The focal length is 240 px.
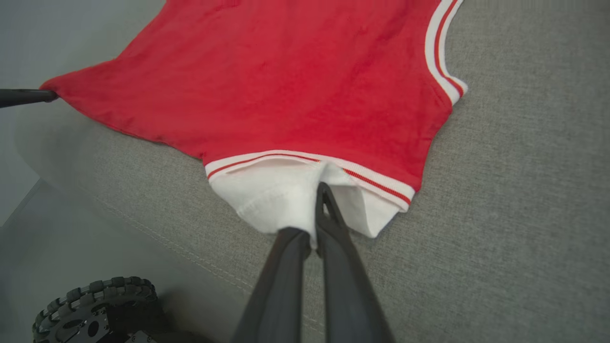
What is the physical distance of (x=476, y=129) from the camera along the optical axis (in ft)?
0.489

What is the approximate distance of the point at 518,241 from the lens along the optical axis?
0.121 meters

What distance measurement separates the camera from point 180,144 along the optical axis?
230 millimetres

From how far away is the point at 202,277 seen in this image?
191mm

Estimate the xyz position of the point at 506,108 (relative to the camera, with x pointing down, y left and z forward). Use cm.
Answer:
(-4.0, -13.0, 14.8)

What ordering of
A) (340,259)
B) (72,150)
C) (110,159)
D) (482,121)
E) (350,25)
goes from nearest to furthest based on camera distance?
1. (340,259)
2. (482,121)
3. (350,25)
4. (110,159)
5. (72,150)

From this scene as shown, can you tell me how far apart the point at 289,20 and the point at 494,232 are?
265 millimetres

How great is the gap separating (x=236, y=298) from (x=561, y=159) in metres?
0.227

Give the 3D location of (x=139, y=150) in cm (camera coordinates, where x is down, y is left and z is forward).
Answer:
(-2.3, 18.7, 26.2)

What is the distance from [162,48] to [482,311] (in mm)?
419

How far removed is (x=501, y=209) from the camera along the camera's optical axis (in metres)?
0.128

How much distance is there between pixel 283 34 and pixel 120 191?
249 mm

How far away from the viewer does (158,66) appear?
296mm

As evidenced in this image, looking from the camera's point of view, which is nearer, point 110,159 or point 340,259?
point 340,259

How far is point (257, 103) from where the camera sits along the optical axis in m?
0.217

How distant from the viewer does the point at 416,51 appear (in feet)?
0.612

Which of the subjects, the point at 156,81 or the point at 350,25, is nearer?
the point at 350,25

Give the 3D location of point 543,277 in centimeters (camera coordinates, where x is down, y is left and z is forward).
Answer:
(5.3, -11.9, 11.2)

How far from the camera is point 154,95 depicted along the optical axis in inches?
10.76

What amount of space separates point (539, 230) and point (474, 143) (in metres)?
0.058

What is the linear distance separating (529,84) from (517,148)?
0.171ft

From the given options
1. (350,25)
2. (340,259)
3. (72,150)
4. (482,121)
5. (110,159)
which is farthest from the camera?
(72,150)

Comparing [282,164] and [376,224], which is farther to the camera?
[282,164]
